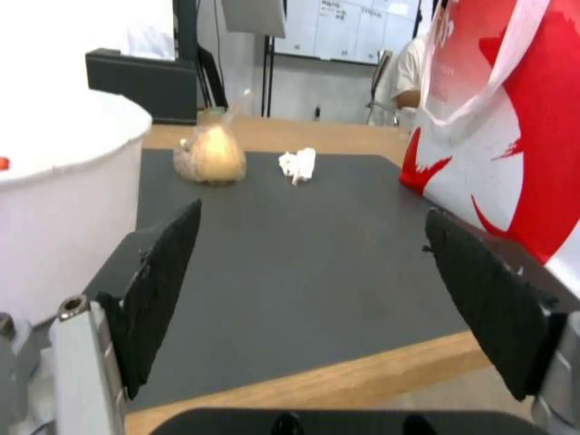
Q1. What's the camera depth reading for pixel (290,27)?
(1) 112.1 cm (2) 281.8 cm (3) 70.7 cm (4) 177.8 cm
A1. 2

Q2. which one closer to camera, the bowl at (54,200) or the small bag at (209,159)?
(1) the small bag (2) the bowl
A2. 2

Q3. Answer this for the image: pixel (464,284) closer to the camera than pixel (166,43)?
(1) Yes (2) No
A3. 1

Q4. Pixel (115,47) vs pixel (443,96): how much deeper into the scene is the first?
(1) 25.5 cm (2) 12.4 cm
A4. 1

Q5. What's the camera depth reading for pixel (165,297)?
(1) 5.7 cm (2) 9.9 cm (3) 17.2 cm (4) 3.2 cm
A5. 2

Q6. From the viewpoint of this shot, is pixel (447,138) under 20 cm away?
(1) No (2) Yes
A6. 1

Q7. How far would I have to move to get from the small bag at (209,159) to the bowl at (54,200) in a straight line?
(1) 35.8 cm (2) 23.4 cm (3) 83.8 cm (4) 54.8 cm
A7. 2

